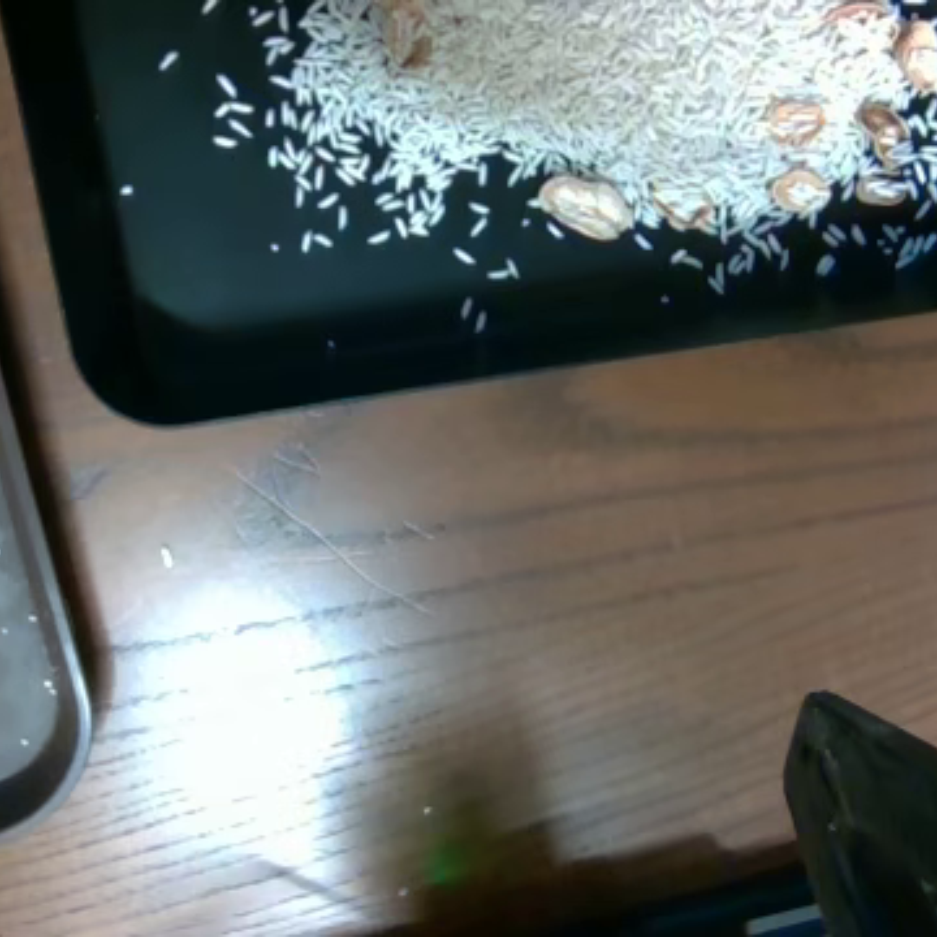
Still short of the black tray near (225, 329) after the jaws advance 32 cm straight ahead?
Nope.
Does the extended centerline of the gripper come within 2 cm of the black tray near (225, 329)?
Nope.
